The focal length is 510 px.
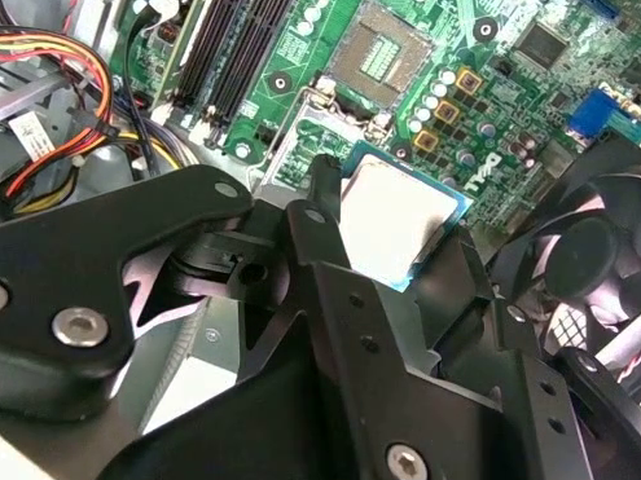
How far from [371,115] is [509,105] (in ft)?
0.241

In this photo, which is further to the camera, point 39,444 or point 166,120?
point 166,120

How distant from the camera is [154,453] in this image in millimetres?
59

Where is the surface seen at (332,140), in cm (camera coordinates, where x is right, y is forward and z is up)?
(0.7, 28.2, 5.5)

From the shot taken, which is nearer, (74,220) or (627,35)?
(74,220)

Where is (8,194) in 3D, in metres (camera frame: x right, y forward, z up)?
(-0.151, 0.256, 0.022)

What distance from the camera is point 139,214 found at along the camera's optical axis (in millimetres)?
91

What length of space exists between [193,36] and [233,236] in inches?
6.62

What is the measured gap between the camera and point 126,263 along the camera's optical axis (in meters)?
0.081

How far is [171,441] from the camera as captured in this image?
61 millimetres

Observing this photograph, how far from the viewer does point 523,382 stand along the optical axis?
0.089 m

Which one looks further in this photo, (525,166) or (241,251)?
(525,166)

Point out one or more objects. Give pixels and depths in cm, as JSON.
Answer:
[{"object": "cpu", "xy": [391, 212], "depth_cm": 14.5}, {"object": "black fan", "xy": [623, 254], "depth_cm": 18.3}, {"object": "socket", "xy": [380, 60], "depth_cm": 25.8}]

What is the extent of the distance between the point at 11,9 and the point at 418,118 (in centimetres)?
21.6

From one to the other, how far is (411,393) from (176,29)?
229mm

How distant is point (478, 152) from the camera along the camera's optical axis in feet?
0.921

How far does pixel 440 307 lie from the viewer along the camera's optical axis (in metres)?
0.136

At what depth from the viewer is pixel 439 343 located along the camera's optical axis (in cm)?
13.1
